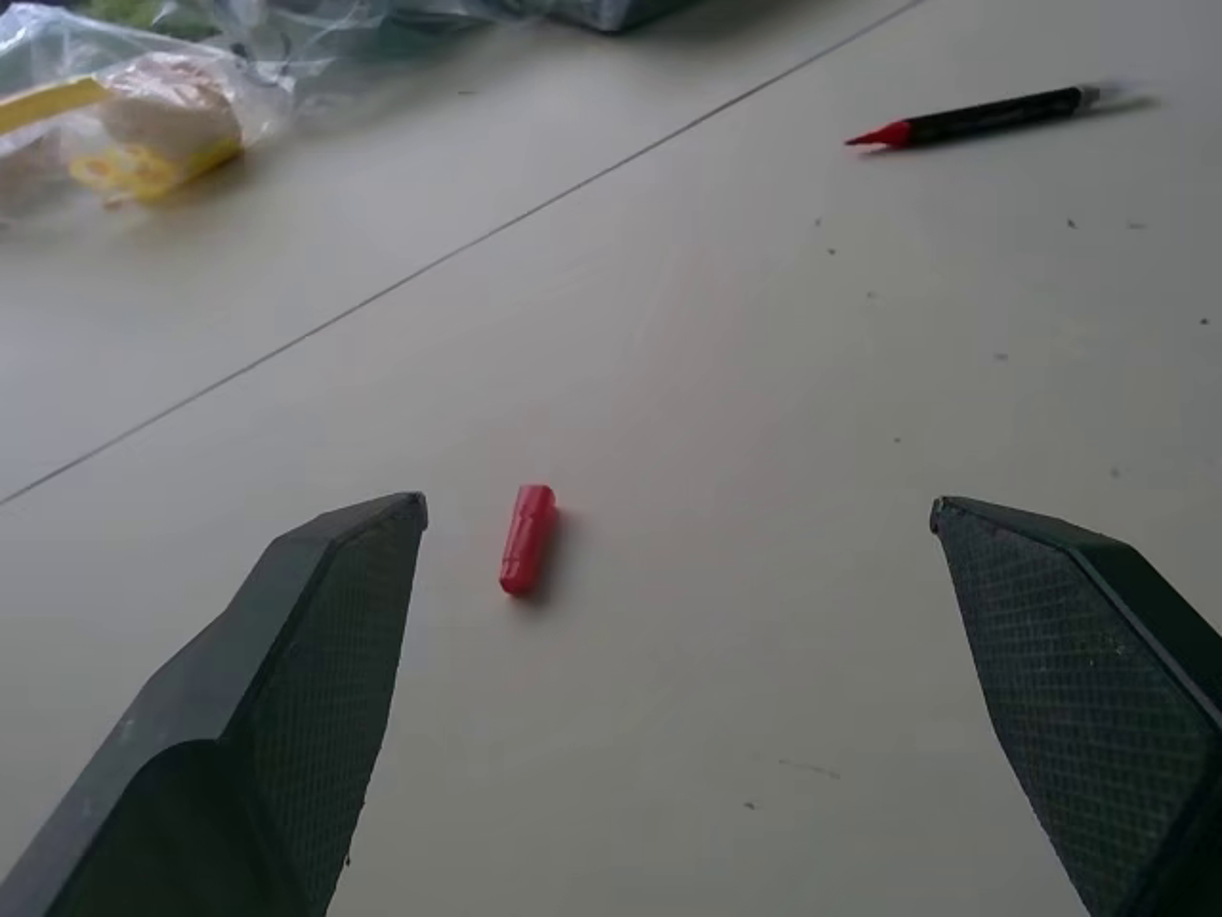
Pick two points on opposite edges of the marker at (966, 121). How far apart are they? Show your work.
True size ≈ 12.3 cm
Edges: (852, 144), (1120, 92)
Size in pixels = √((1120 - 852)² + (144 - 92)²) = 273 px
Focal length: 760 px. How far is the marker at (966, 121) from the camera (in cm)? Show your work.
Depth = focal length × true size / size in pixels = 760 × 12.3 / 273 = 34.2 cm
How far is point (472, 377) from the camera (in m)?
0.265
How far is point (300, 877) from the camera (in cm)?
6.5
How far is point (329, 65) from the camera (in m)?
0.445
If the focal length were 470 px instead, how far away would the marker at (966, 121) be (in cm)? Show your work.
Depth = focal length × true size / size in pixels = 470 × 12.3 / 273 = 21.2 cm
